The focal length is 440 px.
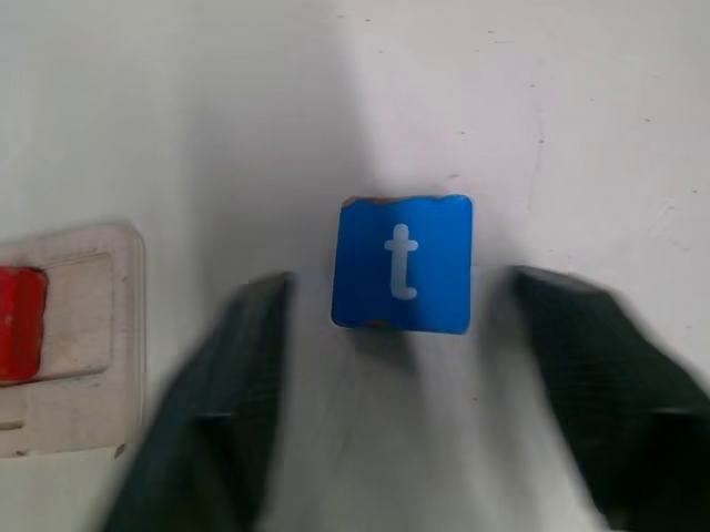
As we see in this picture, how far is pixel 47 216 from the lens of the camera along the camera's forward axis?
12.9 cm

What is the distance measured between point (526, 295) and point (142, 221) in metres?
0.10

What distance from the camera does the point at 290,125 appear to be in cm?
12.6

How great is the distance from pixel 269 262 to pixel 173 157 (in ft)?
0.15

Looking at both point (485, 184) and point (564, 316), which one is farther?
point (485, 184)

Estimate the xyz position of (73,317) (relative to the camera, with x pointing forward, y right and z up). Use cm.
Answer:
(11.8, -7.5, -1.4)

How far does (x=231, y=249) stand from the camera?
0.12m

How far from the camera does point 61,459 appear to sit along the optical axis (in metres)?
0.11

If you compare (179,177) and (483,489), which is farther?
(179,177)

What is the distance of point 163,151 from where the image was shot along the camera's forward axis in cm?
13.0

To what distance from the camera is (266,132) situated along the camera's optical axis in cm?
12.6

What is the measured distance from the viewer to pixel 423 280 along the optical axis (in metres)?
0.10

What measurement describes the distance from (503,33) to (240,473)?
0.412 ft

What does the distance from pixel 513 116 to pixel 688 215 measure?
0.05m

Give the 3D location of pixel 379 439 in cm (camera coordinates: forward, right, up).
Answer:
(10.0, 0.7, -4.0)

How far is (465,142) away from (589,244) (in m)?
0.04

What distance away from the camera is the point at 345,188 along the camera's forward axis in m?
0.12

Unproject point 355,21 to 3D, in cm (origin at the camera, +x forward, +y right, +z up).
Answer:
(13.0, 0.2, 7.3)

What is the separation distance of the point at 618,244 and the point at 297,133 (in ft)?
0.29

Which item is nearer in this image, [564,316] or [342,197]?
[564,316]

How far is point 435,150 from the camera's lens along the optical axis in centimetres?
11.6
